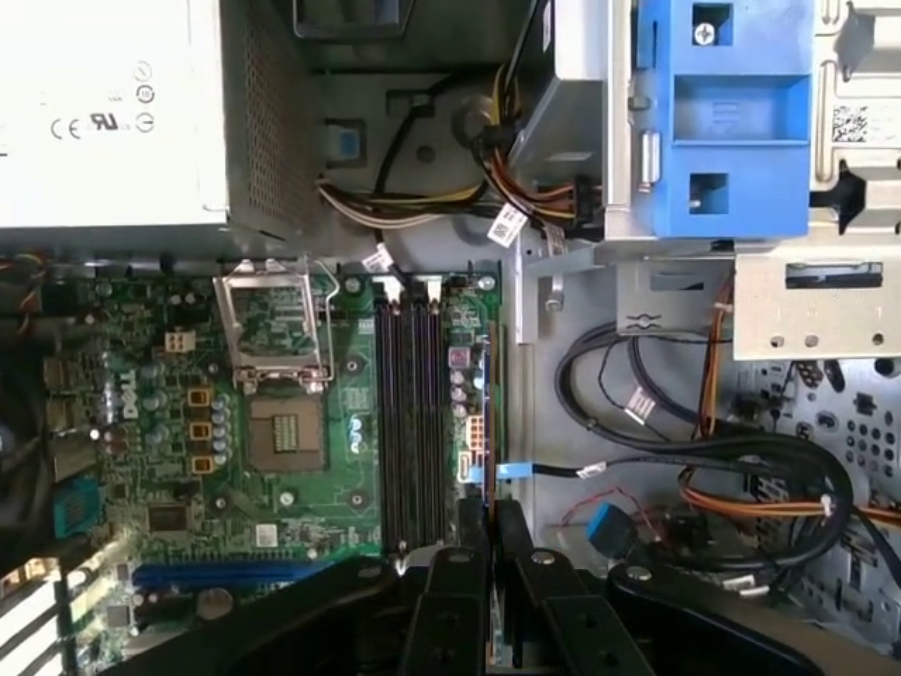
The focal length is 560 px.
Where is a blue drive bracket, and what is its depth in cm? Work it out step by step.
Pixel: (724, 73)
Opposite edges: (635, 119), (810, 119)
Size in the image = 810 - 635 = 175 px
Physical size ≈ 4.5 cm
Distance = focal length × physical size / size in the image = 560 × 4.5 / 175 = 14.4 cm
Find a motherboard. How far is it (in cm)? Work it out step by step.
Pixel: (235, 486)
Opposite edges: (78, 474), (467, 471)
Size in the image = √((467 - 78)² + (474 - 471)²) = 389 px
Physical size ≈ 21.0 cm
Distance = focal length × physical size / size in the image = 560 × 21.0 / 389 = 30.2 cm
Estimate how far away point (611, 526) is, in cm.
28.0
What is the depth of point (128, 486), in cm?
30.3
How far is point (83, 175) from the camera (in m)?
0.152
